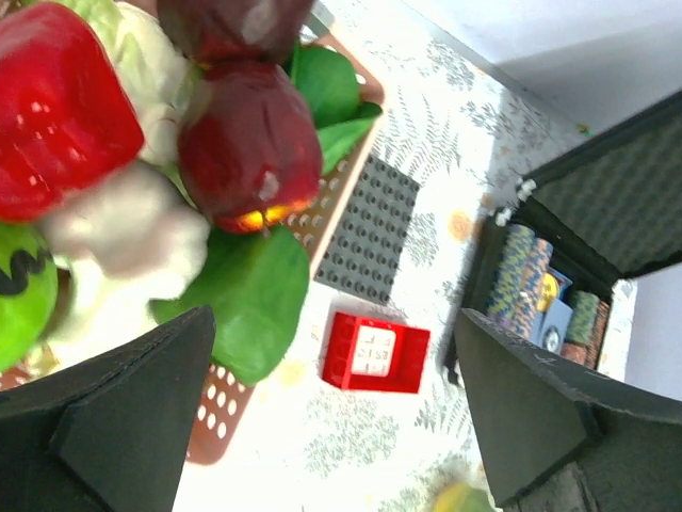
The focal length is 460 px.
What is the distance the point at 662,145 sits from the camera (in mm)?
448

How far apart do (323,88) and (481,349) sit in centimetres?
23.4

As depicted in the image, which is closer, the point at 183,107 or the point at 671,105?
the point at 183,107

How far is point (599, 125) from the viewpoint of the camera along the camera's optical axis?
665 mm

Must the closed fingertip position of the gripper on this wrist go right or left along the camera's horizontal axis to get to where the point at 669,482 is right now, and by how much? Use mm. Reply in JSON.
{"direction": "right", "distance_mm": 43}

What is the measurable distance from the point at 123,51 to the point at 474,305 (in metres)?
0.41

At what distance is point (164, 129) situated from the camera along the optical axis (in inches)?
9.29

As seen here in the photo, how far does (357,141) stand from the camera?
0.33 metres

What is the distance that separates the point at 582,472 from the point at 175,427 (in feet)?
0.30

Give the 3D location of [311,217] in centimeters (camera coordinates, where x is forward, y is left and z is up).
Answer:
(32.1, 2.0, 2.7)

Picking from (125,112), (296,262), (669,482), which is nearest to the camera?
(669,482)

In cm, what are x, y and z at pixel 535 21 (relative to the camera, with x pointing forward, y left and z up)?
(45.6, -19.4, 23.3)

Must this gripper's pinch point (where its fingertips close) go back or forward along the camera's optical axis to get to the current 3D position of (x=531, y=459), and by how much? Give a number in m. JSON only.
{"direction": "back", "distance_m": 0.058}

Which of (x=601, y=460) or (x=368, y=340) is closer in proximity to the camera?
(x=601, y=460)

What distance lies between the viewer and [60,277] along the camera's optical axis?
209mm

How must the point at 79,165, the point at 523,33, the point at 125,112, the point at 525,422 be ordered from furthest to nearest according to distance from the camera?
1. the point at 523,33
2. the point at 125,112
3. the point at 79,165
4. the point at 525,422

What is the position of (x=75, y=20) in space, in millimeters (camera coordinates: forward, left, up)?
(173, 102, 90)

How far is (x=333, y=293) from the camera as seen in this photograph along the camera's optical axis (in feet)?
1.36

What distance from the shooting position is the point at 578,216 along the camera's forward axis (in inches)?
21.83

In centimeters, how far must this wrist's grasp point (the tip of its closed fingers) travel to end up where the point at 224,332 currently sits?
10.2

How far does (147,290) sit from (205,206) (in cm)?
4.8

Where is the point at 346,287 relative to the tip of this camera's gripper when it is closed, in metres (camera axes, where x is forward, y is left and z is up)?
(0.261, -0.008, -0.008)

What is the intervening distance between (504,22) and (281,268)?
1.251 feet

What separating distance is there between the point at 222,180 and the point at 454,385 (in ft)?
1.33

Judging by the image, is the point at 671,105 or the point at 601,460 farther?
the point at 671,105

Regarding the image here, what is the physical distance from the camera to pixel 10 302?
0.534ft

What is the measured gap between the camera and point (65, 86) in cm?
15.0
